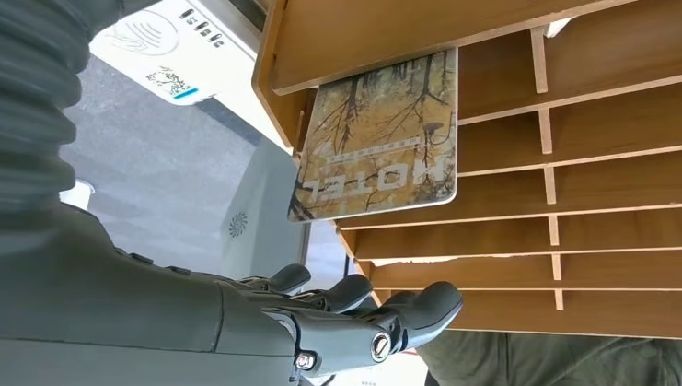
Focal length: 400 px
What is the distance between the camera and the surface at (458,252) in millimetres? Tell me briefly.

Its depth is about 178 millimetres.

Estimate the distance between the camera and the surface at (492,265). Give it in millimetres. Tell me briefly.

Roughly 187 millimetres.

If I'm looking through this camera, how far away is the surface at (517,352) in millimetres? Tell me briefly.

Close to 596 millimetres.

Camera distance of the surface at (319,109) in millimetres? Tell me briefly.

The camera is 138 millimetres from the surface at (319,109).

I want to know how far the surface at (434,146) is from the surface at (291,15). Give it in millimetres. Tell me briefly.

About 96 millimetres, straight-line.

